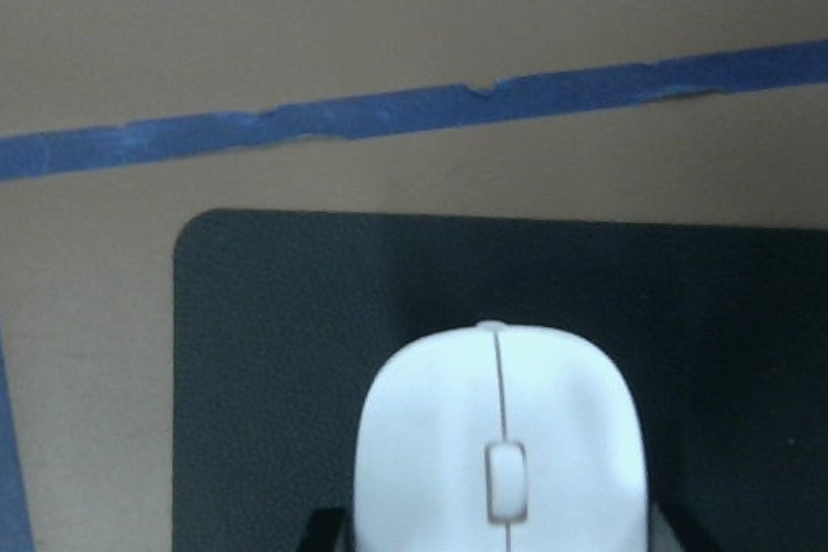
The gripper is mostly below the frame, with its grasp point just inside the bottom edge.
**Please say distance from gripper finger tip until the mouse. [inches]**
Approximately 0.8 inches.

